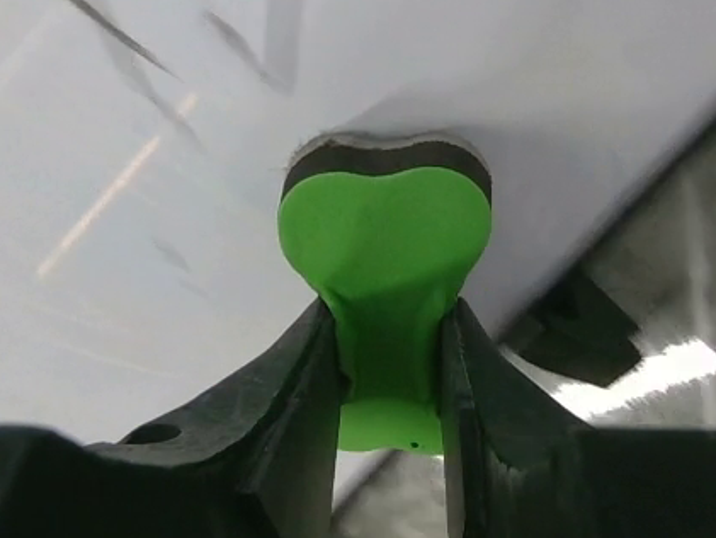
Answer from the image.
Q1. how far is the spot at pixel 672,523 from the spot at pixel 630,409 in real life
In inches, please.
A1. I'd say 6.4 in.

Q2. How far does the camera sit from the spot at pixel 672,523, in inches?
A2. Looks like 1.2 in.

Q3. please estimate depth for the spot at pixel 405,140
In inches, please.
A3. Roughly 4.7 in from the viewpoint.

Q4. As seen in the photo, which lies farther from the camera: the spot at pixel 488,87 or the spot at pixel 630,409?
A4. I'd go with the spot at pixel 630,409.

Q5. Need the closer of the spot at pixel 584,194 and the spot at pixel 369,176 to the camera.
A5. The spot at pixel 369,176 is closest.

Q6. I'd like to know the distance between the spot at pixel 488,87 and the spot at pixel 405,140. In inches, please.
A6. They're about 0.7 in apart.

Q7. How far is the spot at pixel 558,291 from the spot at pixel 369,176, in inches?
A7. Estimated: 2.8 in.

